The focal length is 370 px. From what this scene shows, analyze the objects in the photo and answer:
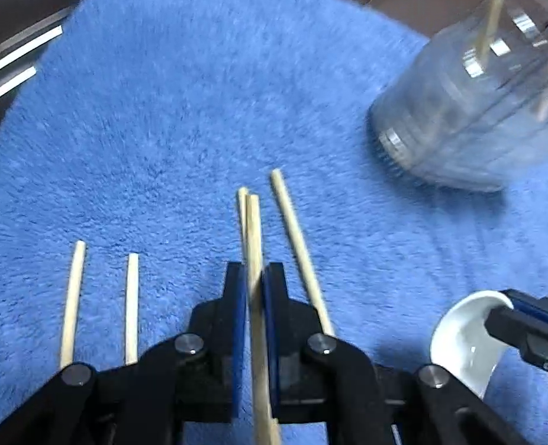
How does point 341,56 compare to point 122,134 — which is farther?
point 341,56

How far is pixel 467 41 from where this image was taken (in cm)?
15.6

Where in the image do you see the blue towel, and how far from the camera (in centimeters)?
(173, 109), 19.2 centimeters

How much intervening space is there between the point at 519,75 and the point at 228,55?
0.180 meters

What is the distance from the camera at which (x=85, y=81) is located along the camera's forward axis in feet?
0.591

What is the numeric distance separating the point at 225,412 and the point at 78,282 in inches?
4.35

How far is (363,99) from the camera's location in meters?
0.244

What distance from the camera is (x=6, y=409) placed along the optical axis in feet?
0.376

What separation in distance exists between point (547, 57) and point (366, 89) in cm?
13.6

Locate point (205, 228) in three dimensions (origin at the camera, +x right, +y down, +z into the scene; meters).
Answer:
(-0.033, 0.003, 0.177)

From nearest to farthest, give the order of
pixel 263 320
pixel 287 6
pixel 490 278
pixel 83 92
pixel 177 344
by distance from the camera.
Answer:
pixel 177 344 → pixel 263 320 → pixel 83 92 → pixel 490 278 → pixel 287 6

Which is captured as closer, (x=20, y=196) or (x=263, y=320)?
(x=263, y=320)

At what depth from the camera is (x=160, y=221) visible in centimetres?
17.0

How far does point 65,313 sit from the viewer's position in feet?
0.459

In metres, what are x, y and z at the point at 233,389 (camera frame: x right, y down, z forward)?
(-0.008, 0.037, 0.074)

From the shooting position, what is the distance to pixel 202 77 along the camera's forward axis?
0.206 meters

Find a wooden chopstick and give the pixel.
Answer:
(257, 347)

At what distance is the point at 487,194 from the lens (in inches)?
10.13

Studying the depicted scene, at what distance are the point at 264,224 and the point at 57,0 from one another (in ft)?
0.789
